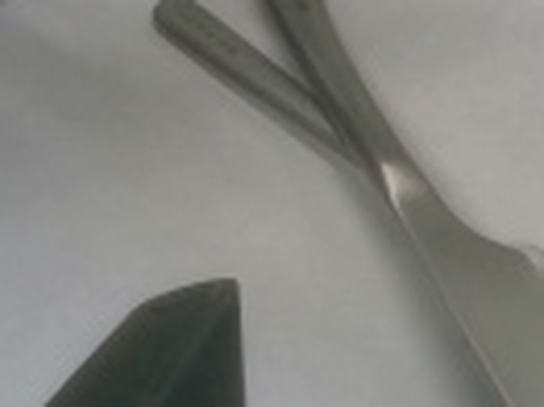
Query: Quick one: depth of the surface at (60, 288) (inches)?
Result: 8.9 in
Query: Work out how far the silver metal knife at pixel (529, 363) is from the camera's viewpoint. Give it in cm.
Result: 16.2 cm
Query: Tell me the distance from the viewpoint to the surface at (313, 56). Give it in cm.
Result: 24.2 cm
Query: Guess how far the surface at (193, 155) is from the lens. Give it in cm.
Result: 24.1 cm
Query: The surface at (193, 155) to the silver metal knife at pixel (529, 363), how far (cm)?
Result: 11.2 cm
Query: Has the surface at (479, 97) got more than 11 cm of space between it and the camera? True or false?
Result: true
